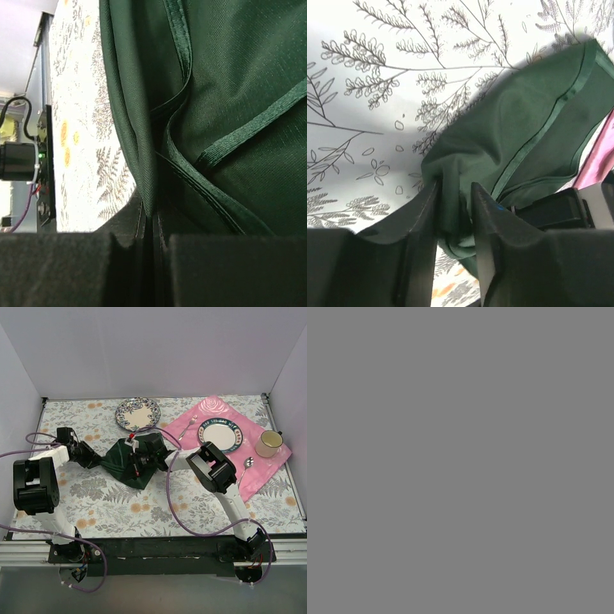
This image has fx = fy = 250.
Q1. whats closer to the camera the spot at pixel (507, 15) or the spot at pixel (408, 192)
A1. spot at pixel (507, 15)

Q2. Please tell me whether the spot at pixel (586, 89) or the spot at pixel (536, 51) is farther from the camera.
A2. spot at pixel (586, 89)

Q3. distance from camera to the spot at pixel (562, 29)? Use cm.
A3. 17.2

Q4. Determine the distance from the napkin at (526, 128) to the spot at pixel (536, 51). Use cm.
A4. 5.5

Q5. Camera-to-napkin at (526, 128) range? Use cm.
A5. 19.2

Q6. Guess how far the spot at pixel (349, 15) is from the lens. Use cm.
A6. 8.8

